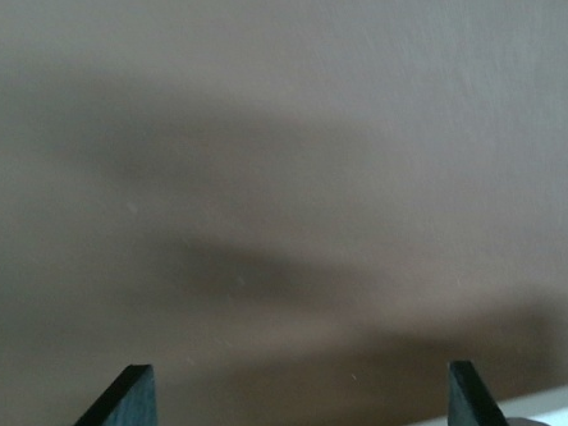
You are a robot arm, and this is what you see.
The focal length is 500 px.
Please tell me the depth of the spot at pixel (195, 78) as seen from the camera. 233 mm
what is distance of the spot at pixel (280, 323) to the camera 261 mm
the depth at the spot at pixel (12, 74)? 239 mm
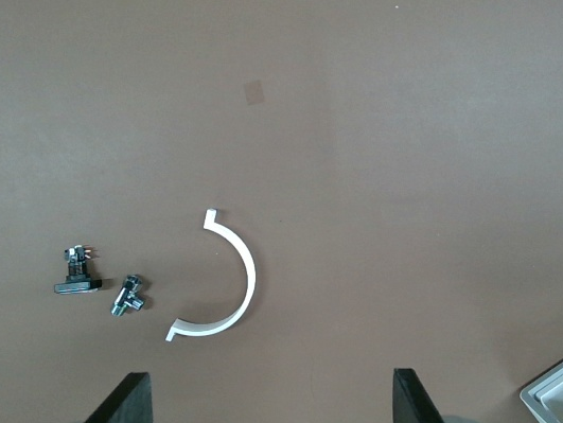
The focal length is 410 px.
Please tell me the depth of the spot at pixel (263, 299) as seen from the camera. 578 mm
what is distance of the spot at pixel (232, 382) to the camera 592 mm
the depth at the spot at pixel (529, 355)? 559 mm
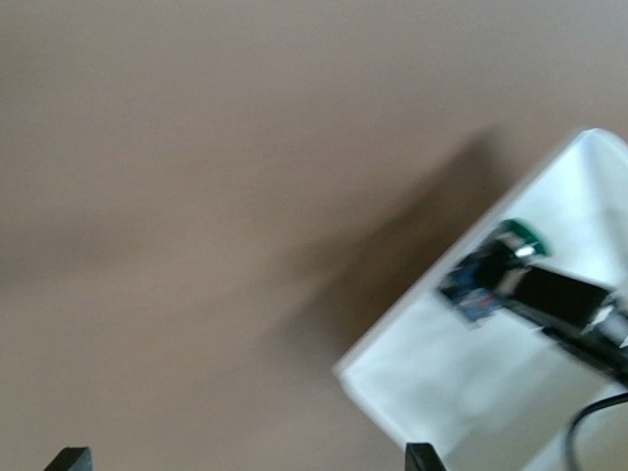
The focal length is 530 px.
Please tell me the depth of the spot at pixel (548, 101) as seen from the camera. 474 mm
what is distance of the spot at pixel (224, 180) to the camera 369 mm
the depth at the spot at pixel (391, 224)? 454 mm
